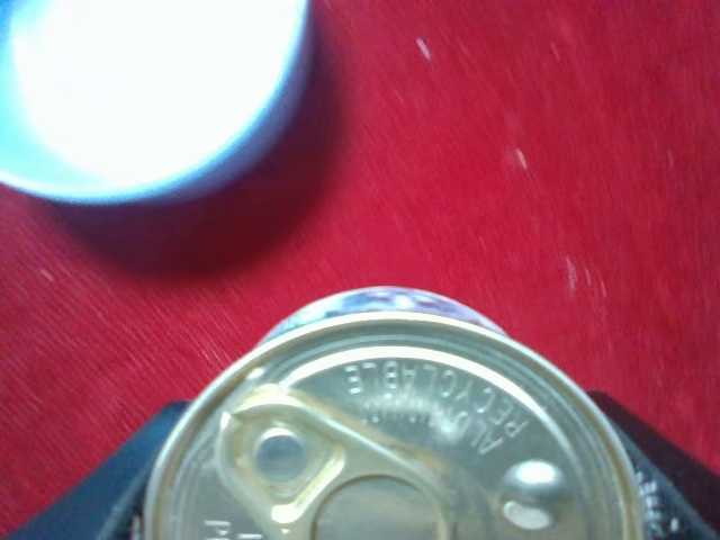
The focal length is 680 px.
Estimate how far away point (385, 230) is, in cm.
22.8
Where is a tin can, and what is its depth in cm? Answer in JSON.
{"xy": [386, 415], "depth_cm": 8.9}
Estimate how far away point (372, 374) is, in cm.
8.9
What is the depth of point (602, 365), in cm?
22.8
